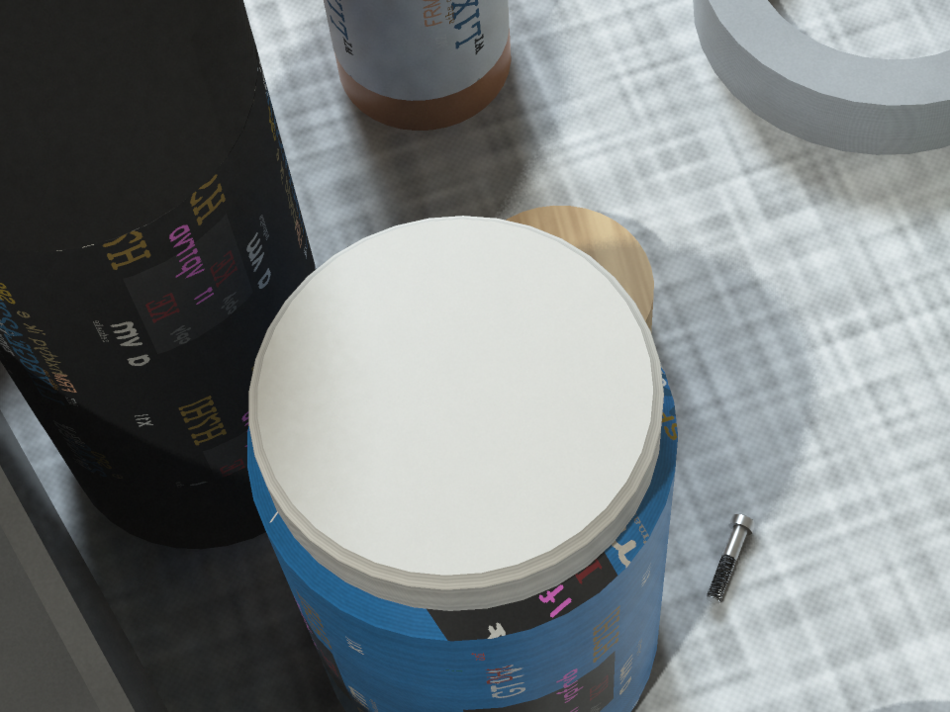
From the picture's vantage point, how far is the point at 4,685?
17.60 inches

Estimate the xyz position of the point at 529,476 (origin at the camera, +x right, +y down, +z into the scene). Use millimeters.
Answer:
(10, 22, 322)

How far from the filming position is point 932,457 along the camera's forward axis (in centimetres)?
46.4

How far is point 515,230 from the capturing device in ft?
1.135

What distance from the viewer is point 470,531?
31.8 cm

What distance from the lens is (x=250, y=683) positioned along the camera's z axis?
17.59 inches

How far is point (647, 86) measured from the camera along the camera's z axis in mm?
523

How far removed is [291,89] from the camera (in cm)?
53.0

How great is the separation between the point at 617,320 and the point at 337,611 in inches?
2.96

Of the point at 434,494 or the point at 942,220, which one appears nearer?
the point at 434,494

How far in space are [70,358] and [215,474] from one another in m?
0.067

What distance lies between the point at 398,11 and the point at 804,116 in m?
0.118

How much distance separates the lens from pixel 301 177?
0.515 m

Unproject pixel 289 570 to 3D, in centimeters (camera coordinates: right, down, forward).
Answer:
(-3.5, 4.1, 34.2)

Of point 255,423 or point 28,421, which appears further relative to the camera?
point 28,421

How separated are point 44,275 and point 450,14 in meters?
0.174

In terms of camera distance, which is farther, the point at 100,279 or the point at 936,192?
the point at 936,192
